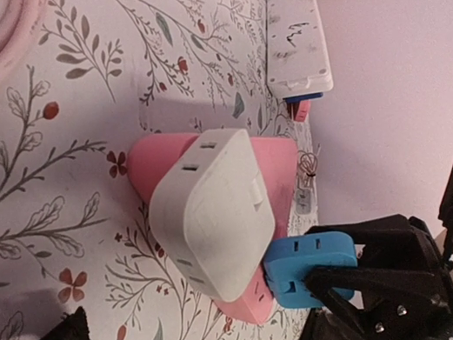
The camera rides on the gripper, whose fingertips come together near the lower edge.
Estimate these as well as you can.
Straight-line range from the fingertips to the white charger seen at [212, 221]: 4.0 cm.
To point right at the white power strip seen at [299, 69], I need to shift 11.5 cm right and 7.0 cm up.
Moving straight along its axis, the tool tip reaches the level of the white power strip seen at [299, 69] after 28.7 cm.
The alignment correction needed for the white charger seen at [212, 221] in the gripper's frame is 0.4 cm right and 3.0 cm up.
